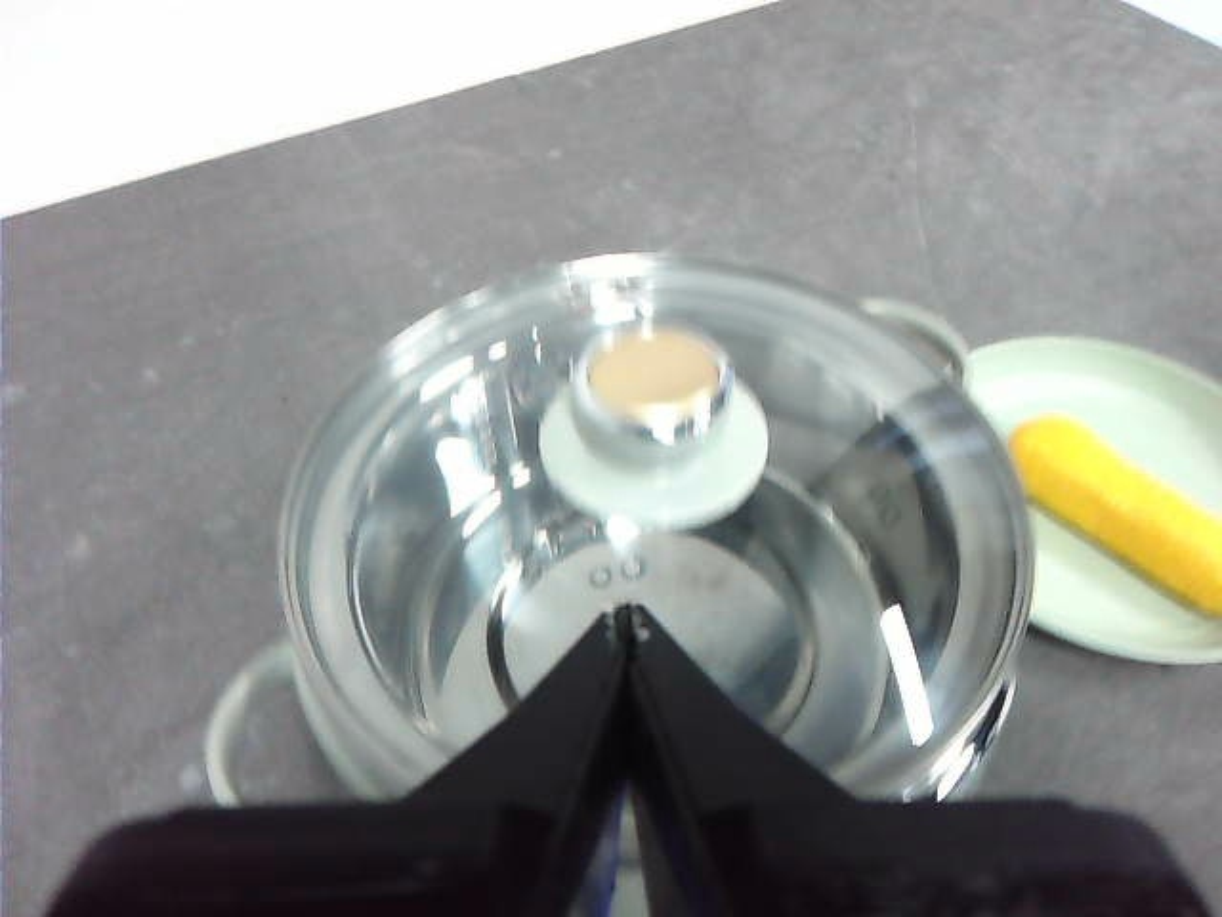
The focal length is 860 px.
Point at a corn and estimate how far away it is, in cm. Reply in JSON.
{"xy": [1075, 476], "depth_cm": 42.8}
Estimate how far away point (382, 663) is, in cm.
27.4
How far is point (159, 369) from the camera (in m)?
0.540
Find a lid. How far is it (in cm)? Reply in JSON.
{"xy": [707, 444], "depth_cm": 24.5}
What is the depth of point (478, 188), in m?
0.656
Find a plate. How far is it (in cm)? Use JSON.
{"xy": [1152, 405], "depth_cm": 48.6}
